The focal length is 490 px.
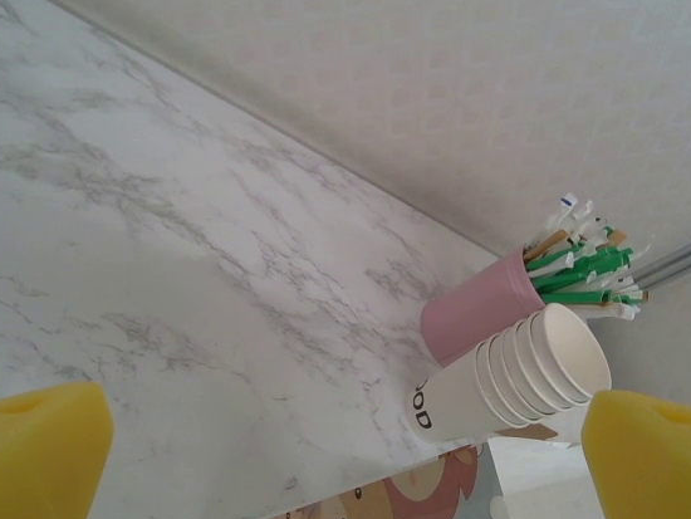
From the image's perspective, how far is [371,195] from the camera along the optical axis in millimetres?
706

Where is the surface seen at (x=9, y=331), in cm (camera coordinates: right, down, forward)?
(-23.2, 4.9, 33.2)

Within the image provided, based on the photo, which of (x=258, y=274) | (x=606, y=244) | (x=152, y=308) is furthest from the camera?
(x=606, y=244)

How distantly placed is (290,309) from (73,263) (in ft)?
0.668

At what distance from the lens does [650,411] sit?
0.079 m

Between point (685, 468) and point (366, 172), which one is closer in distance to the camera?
point (685, 468)

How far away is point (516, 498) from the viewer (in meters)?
0.160

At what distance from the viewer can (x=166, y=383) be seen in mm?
381

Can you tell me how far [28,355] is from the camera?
0.332 meters

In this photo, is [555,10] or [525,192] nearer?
[555,10]

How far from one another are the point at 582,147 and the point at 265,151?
448 mm

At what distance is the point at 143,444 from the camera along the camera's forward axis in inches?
13.72

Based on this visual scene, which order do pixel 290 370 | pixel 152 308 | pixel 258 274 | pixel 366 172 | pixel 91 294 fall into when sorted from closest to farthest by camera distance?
pixel 91 294 < pixel 152 308 < pixel 290 370 < pixel 258 274 < pixel 366 172

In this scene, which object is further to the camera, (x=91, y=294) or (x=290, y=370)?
(x=290, y=370)

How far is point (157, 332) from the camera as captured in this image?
399 mm

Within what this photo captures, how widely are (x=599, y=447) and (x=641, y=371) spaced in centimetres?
95.7

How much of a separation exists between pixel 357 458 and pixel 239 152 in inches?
14.14

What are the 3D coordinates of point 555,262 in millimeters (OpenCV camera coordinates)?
(210, 2, 489)

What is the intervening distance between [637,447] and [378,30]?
0.568m

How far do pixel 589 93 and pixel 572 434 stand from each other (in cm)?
43.7

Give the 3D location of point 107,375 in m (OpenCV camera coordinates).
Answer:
(-0.176, 0.085, 0.357)

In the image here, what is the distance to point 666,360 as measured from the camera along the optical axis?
0.862m

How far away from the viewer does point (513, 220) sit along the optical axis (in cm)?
82.5
